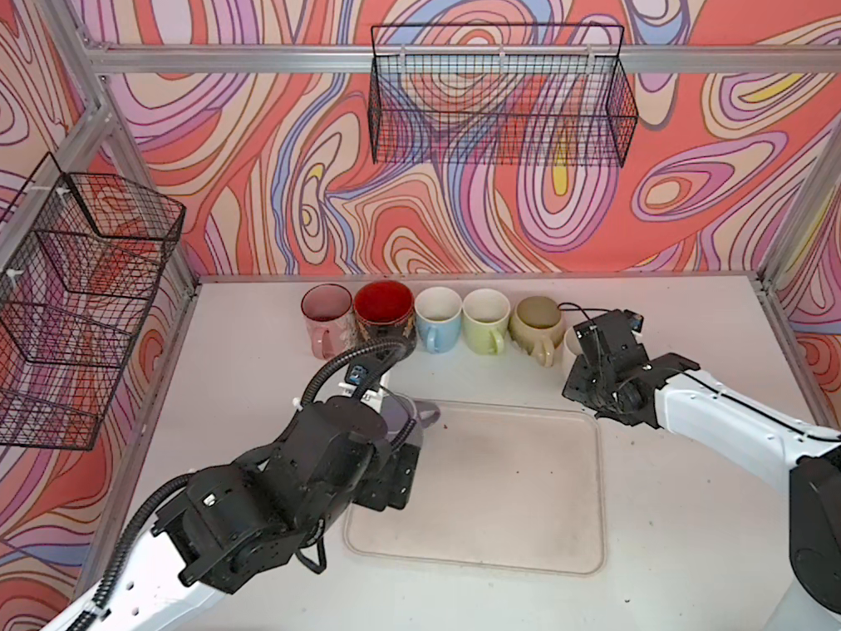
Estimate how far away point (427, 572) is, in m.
0.868
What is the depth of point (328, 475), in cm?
48.6
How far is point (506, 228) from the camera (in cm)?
118.8
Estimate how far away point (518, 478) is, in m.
0.960
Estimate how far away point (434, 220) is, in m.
1.171
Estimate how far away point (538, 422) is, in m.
1.012
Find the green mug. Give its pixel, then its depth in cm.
(483, 312), 107.0 cm
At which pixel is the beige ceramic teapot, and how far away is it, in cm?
(538, 328), 103.2 cm
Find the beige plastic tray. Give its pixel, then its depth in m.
(518, 487), 0.953 m
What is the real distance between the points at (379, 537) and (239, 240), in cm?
64.9
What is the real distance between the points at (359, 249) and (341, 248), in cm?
3.5
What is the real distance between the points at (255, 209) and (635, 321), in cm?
72.9
